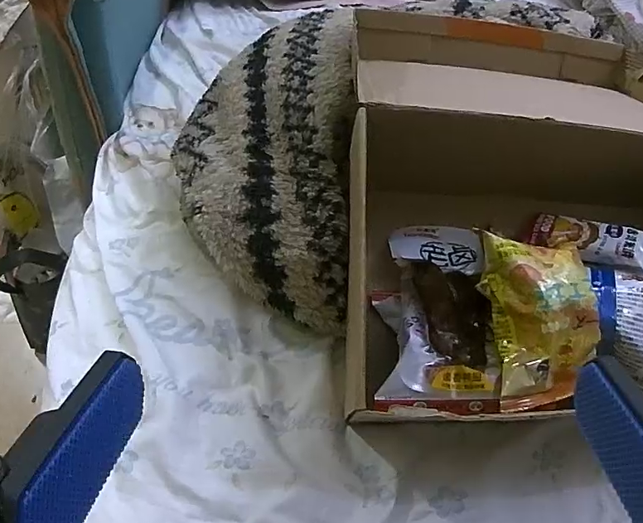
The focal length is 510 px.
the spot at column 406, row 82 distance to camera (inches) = 13.9
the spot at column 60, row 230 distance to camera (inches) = 26.3
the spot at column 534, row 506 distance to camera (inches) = 10.8
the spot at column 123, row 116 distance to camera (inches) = 22.0
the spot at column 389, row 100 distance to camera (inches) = 11.9
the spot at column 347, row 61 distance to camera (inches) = 16.0
